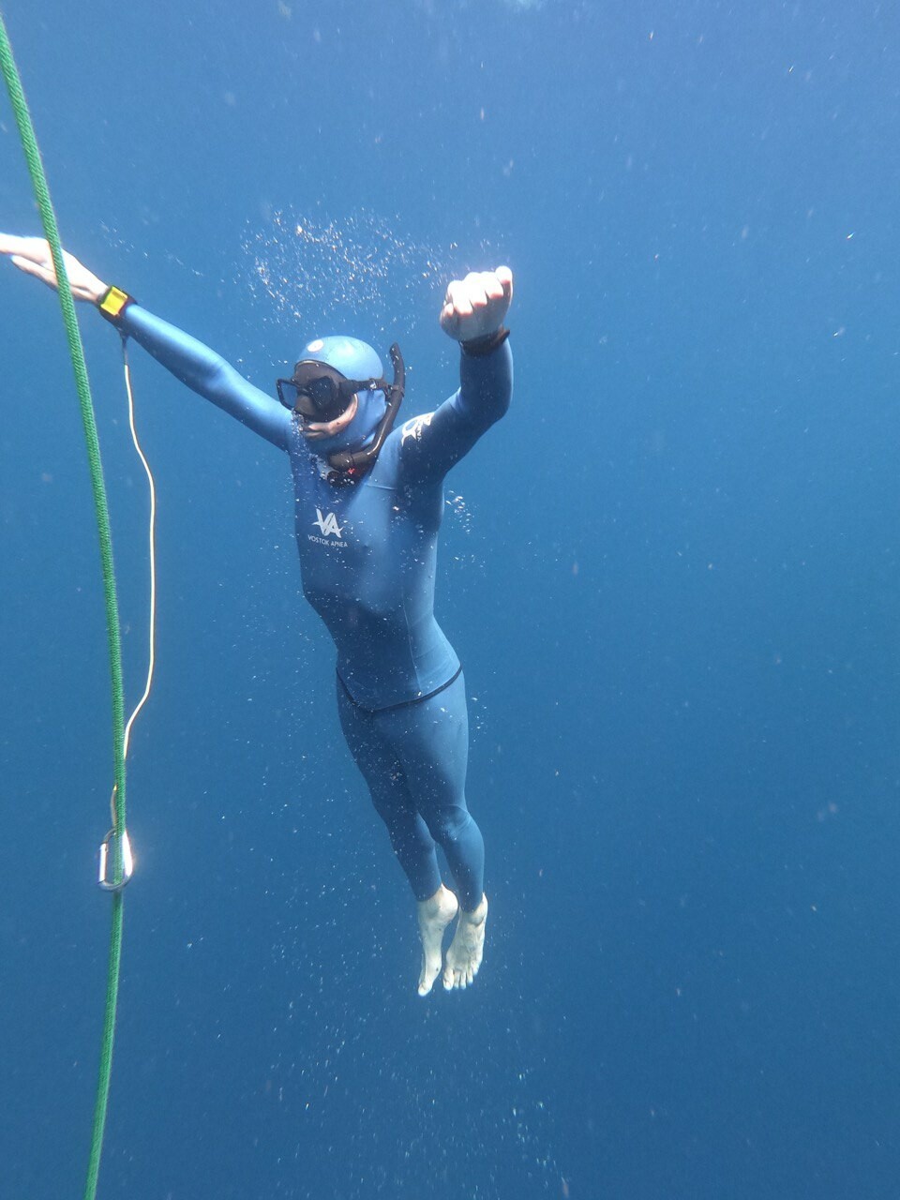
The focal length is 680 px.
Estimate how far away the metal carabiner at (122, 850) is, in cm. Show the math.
Endpoints: (112, 830), (112, 891)
True size ≈ 14.4 cm
Apparent size = 891 - 830 = 61 px
Depth = focal length · true size / apparent size = 680 · 14.4 / 61 = 160.5 cm
